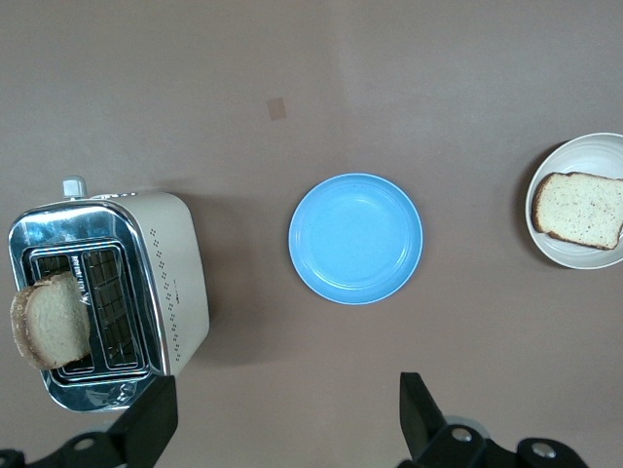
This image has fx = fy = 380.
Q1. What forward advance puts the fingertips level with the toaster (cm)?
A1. Roughly 24.8 centimeters ahead of the tips.

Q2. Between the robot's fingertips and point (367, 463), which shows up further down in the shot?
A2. In the shot, point (367, 463) appears further down.

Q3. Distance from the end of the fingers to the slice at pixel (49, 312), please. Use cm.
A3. approx 36.3 centimeters

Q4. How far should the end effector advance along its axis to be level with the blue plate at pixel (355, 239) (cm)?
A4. Approximately 41.5 centimeters.

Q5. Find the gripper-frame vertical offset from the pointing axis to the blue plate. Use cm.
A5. 2.4 centimeters up.

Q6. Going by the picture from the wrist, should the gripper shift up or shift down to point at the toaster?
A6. Up.

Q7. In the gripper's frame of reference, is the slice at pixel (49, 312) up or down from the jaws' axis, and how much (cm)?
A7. Go 3.8 centimeters down.

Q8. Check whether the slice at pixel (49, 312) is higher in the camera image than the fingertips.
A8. Yes.

